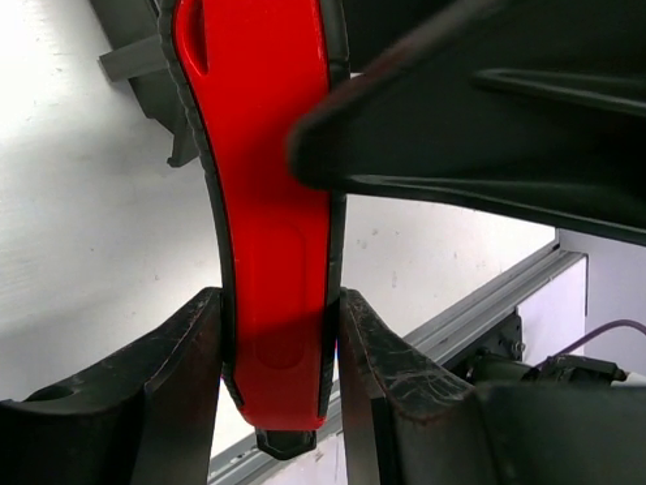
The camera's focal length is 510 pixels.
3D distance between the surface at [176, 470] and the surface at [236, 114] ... 2.8 in.
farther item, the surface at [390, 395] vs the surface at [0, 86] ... The surface at [0, 86].
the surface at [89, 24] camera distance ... 9.9 in.
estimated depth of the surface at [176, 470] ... 3.4 in.
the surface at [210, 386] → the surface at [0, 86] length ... 7.7 in.
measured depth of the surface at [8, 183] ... 9.2 in.
